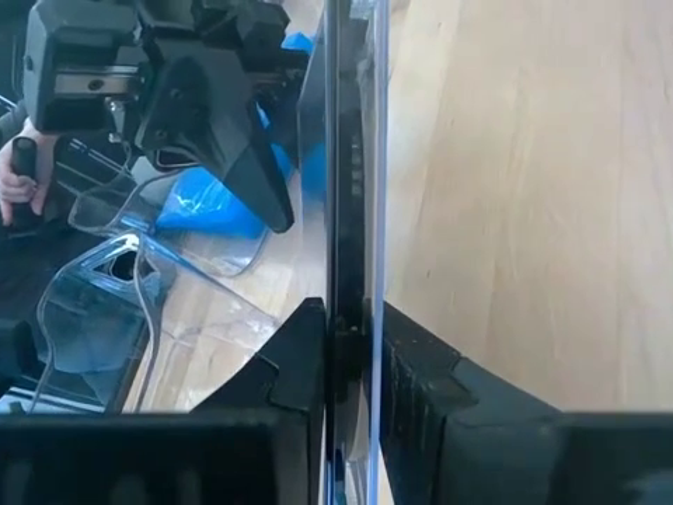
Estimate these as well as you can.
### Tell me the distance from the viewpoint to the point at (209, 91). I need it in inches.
7.0 in

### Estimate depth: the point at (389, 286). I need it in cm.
24.4 cm

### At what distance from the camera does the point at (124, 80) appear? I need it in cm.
17.8 cm

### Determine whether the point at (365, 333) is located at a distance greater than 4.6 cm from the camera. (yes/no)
yes

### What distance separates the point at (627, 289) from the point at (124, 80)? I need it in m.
0.206 m

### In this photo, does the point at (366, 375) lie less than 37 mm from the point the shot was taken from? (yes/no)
no

